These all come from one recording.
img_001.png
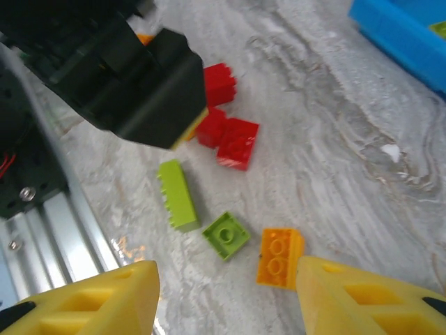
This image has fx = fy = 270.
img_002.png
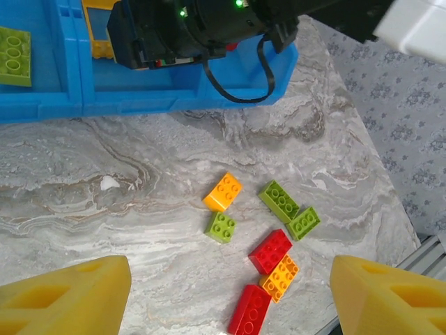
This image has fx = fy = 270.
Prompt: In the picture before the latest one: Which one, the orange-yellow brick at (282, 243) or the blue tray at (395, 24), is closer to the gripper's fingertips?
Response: the orange-yellow brick

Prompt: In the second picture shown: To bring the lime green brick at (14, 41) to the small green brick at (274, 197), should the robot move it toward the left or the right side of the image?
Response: right

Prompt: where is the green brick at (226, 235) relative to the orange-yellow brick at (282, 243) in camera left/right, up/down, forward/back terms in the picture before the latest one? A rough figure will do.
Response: left by 5cm / up by 0cm / forward by 1cm

